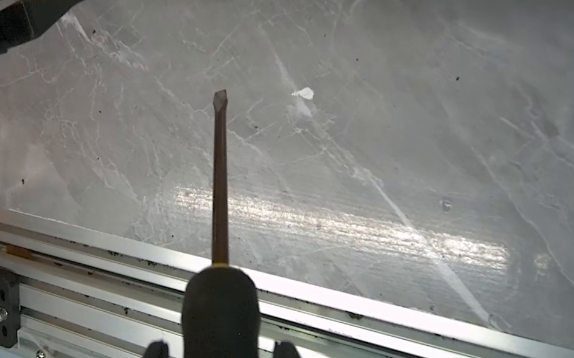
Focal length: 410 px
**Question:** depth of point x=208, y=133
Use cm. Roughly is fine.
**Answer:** 28 cm.

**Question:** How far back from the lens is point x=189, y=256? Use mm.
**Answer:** 314 mm.

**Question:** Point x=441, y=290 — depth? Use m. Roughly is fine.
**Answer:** 0.28 m.

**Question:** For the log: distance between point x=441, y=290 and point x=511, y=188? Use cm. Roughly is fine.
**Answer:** 7 cm.

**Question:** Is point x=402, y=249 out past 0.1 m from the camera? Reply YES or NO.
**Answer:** YES.

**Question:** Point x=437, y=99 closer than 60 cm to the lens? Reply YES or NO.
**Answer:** YES.

